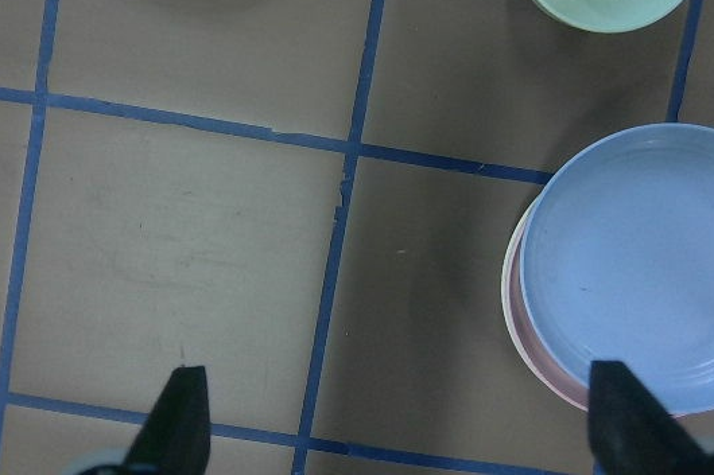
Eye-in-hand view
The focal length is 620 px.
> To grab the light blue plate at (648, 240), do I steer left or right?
Right.
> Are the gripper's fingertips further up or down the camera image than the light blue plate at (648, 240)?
Down.
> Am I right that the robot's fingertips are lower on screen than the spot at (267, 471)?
No.
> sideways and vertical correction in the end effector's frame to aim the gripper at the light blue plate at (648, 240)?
22.2 centimeters right and 4.7 centimeters down.
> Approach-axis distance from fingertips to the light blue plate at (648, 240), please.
32.7 centimeters.
